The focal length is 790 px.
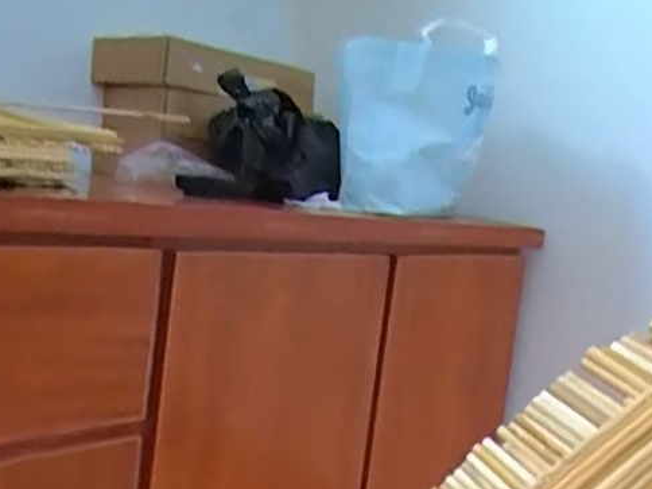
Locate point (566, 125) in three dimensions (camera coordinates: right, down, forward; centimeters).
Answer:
(47.4, -23.4, 156.8)

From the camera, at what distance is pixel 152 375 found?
880 mm

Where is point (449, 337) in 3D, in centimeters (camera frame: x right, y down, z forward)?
(21.9, 16.5, 141.3)

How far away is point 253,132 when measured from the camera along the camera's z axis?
48.05 inches

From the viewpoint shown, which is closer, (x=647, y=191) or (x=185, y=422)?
(x=185, y=422)

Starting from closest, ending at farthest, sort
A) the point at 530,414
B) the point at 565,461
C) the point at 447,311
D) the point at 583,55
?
the point at 565,461 → the point at 530,414 → the point at 447,311 → the point at 583,55

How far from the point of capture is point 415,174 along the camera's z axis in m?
1.262

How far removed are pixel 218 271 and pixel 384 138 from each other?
18.70 inches

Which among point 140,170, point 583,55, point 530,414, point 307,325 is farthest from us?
point 583,55

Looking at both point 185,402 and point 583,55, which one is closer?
point 185,402

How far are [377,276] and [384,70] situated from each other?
380mm

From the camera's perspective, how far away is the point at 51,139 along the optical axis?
2.393 feet

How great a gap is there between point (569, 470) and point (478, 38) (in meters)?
0.977

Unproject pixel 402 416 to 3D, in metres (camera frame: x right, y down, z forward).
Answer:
(0.140, 0.318, 1.469)

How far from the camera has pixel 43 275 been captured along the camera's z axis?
2.426 feet

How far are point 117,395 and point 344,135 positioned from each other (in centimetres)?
64.8

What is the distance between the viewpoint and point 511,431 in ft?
1.513

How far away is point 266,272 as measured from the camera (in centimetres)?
98.5

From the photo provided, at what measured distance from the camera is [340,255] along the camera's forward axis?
1.076 m

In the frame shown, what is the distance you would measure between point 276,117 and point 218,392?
435 millimetres

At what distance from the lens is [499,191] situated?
1.608m

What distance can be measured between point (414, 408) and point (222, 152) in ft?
1.933

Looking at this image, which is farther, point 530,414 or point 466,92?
point 466,92
